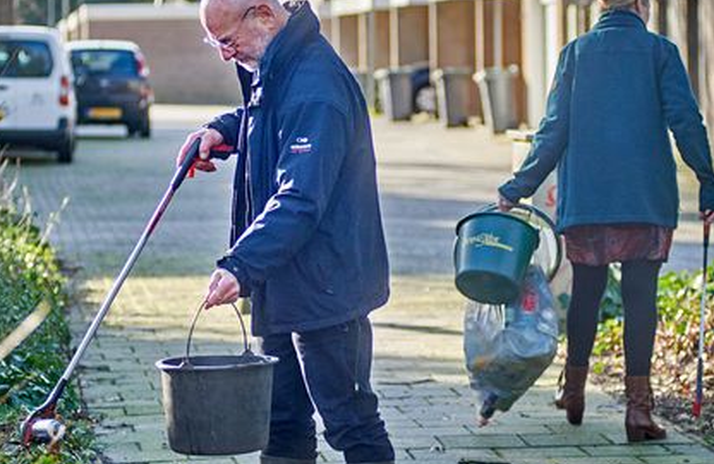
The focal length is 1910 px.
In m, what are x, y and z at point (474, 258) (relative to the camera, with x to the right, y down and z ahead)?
(0.47, 0.11, 7.60)

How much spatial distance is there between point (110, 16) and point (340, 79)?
2482 inches

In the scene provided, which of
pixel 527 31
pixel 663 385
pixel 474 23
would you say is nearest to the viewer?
pixel 663 385

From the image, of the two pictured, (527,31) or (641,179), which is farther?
(527,31)

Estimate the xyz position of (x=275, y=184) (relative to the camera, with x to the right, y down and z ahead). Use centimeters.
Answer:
(-23, -13, 533)

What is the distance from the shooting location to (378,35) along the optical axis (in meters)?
53.6

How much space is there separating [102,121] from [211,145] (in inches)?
1219

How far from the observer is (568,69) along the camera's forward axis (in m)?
7.88

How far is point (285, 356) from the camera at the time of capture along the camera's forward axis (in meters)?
5.50

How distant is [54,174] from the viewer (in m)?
26.6

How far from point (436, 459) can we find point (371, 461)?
2034 millimetres

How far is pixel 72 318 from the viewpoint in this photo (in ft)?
37.8

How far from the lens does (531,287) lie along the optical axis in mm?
7890

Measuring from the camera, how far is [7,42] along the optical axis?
2834 centimetres

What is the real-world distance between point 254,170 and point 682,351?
4.77 meters

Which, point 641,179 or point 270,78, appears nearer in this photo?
point 270,78

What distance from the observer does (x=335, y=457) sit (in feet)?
24.4

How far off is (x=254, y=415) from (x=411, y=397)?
145 inches

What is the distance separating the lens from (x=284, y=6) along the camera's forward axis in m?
5.53

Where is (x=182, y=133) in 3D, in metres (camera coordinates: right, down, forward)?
(-3.62, -2.05, 39.87)

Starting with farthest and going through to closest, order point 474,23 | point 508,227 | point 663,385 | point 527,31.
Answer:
point 474,23
point 527,31
point 663,385
point 508,227

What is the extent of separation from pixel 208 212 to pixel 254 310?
1466 centimetres
